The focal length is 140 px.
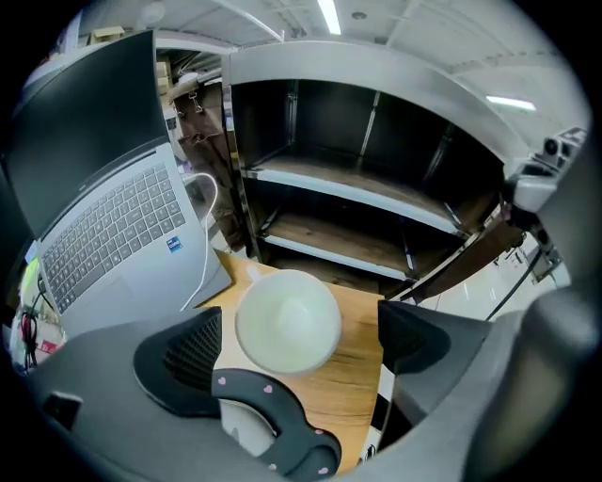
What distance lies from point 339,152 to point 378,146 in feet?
0.610

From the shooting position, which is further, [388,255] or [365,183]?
[388,255]

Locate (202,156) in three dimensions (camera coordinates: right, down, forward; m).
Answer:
(-0.334, -0.276, 0.381)

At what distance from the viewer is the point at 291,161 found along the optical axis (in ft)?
1.453

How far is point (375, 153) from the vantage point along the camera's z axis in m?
0.557

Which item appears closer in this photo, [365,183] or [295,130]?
[365,183]

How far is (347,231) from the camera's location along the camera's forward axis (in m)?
0.637

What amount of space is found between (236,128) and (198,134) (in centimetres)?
16.6

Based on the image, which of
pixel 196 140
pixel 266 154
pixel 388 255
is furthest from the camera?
pixel 388 255

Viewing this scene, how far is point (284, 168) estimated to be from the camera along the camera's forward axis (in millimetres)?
397

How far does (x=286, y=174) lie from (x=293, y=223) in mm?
296

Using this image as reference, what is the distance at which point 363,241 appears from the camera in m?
0.601

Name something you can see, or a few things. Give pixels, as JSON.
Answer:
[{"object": "wooden desk", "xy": [357, 293]}, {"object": "laptop", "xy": [114, 227]}, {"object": "cup", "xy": [287, 321]}, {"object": "white cable", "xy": [206, 247]}]

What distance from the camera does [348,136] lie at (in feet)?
1.797

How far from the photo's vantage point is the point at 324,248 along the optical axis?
55.7 cm

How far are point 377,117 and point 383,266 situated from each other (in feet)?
2.076

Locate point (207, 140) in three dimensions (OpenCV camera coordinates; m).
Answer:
(-0.286, -0.297, 0.331)

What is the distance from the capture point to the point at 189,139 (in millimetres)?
334
